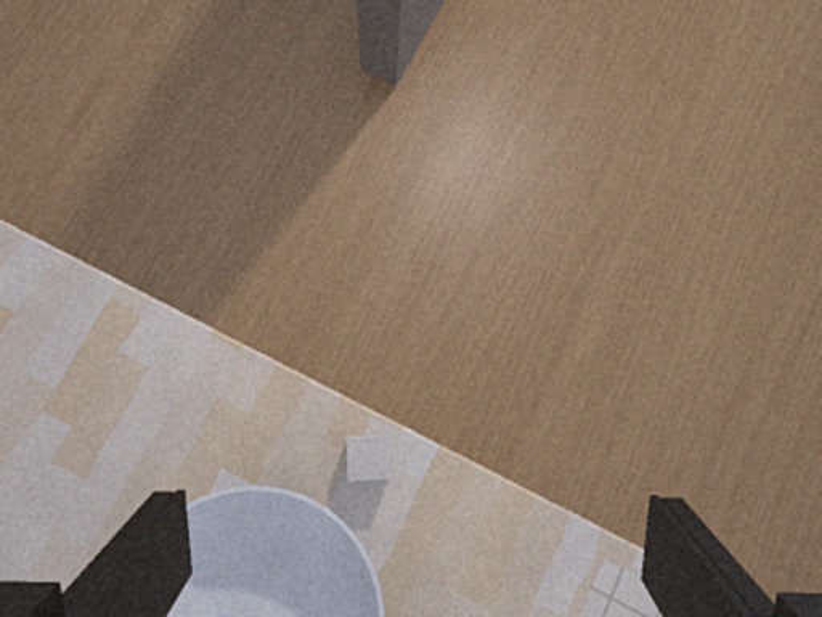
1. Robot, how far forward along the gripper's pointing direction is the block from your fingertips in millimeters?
256mm.
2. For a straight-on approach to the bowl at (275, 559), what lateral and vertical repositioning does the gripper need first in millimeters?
99mm left, 192mm down.
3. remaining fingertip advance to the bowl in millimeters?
249mm.
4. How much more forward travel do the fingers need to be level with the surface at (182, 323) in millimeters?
309mm.
